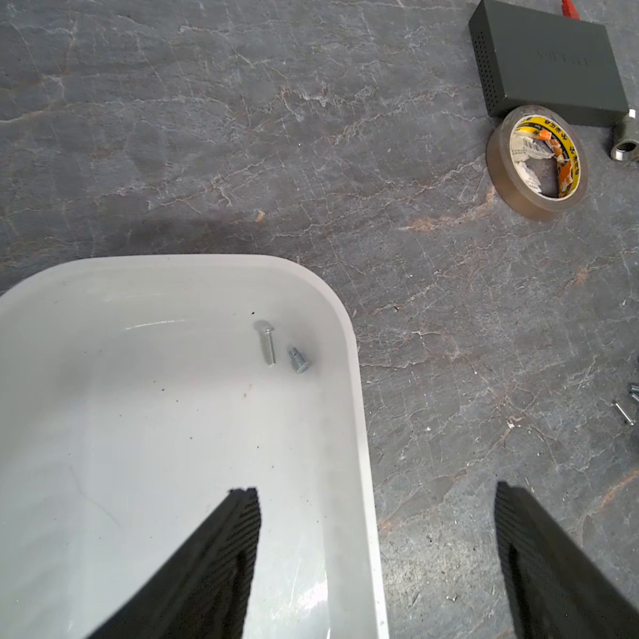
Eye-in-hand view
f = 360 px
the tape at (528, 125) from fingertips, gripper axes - right 14.7cm, then up 8.2cm, then forward 30.8cm
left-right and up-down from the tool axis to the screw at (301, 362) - left 4.6cm, then down 4.7cm
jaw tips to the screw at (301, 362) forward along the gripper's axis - 13.4cm
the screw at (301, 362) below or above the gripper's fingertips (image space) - above
